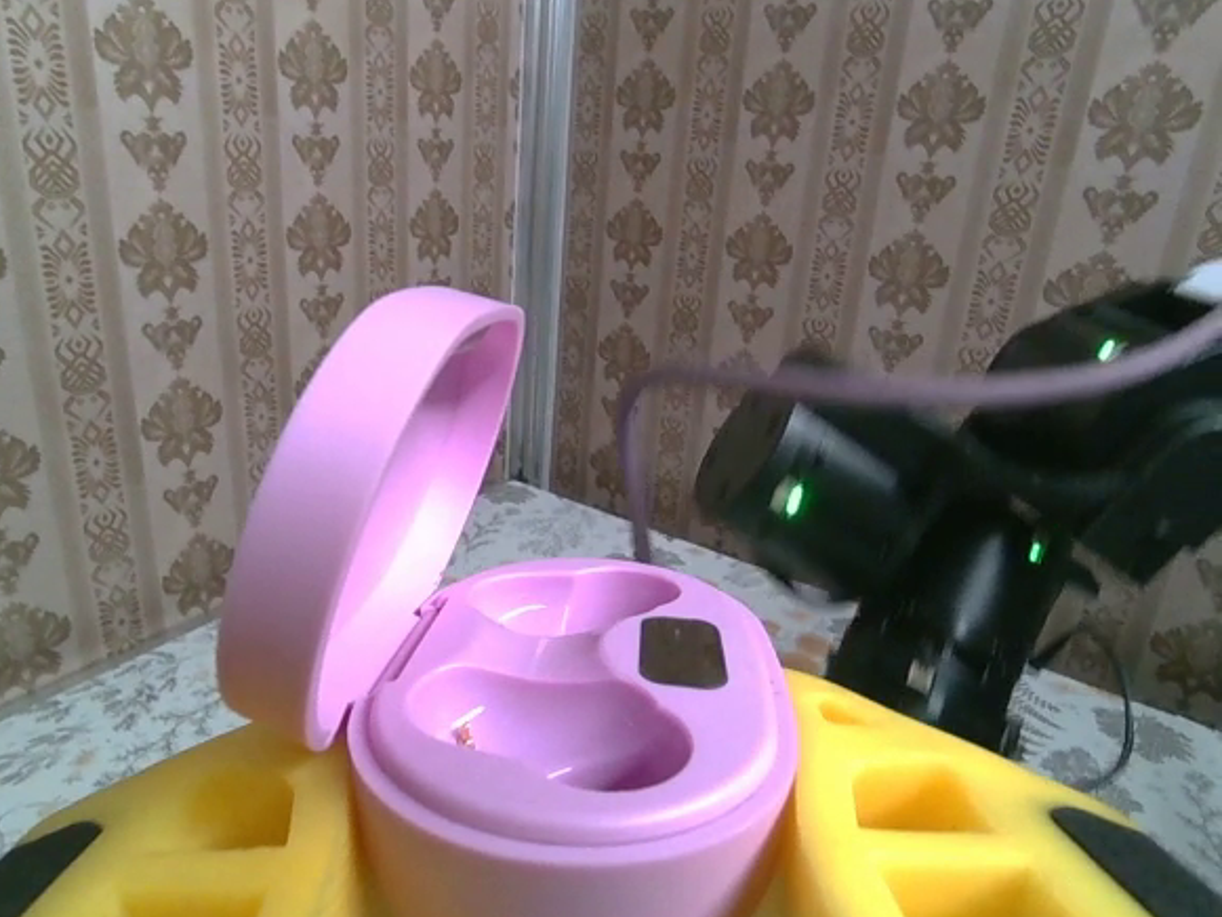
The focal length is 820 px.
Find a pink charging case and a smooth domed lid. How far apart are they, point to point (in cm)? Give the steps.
Pink charging case: at (571, 726), depth ≈ 7.2 cm
Smooth domed lid: at (377, 465), depth ≈ 5.7 cm
Gap in the image plane ≈ 2.8 cm
Depth gap = 7.2 − 5.7 = 1.5 cm
Straight-line distance = √(gap in the image plane² + depth gap²) = √(2.8² + 1.5²) = 3.2 cm
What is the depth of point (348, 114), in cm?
70.6
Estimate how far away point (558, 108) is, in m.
0.875
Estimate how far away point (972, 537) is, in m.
0.271
